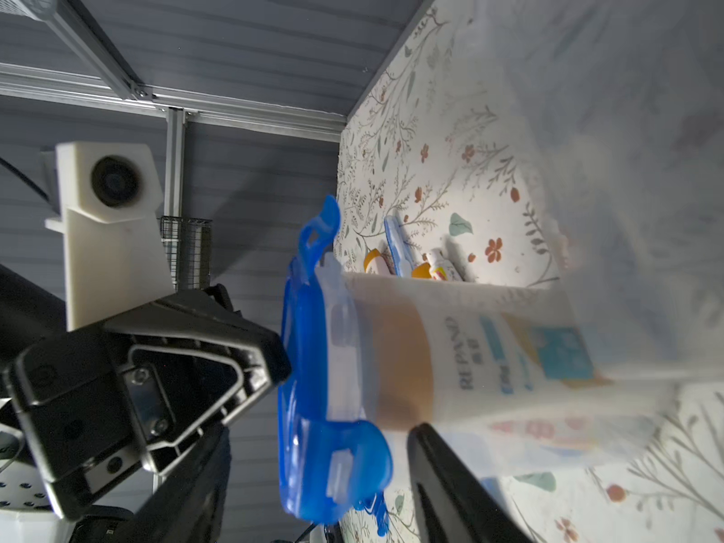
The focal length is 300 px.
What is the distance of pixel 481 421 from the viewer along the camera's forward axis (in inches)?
4.38

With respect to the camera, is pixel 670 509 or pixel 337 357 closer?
pixel 337 357

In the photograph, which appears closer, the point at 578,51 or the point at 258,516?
the point at 578,51

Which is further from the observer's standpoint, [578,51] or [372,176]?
[372,176]

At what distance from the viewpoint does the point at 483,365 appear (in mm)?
113

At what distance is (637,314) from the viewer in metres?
0.148

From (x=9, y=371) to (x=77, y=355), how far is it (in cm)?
2.1

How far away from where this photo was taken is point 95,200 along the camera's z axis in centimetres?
11.1

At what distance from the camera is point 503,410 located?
114 mm

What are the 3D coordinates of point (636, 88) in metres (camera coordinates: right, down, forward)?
(0.120, -0.076, 0.151)

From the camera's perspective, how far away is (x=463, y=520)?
0.068 m

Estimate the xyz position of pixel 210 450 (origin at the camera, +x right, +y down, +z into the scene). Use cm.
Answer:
(-4.2, 4.6, 7.9)

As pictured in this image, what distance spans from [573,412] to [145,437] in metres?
0.164

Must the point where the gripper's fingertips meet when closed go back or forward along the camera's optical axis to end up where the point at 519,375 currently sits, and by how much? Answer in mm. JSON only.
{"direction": "forward", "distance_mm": 23}

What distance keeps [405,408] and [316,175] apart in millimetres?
705

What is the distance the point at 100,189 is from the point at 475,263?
0.776ft

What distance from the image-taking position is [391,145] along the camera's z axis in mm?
412

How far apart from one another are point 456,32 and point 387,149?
0.157 meters

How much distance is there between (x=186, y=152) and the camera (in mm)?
647

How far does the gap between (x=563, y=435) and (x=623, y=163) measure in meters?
0.115

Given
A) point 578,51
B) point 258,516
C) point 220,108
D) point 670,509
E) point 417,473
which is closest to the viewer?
point 417,473

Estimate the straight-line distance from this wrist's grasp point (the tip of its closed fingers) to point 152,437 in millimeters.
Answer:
73

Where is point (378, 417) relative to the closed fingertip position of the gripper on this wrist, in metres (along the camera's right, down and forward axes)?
(0.017, -0.007, 0.002)

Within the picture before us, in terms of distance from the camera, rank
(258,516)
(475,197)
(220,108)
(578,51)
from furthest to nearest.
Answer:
1. (258,516)
2. (220,108)
3. (475,197)
4. (578,51)

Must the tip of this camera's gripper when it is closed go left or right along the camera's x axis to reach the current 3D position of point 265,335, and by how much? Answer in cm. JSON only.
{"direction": "left", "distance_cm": 2.0}

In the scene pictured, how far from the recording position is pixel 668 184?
0.458ft

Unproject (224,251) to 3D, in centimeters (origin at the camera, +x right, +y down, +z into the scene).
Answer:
(-33.1, -4.5, 69.0)
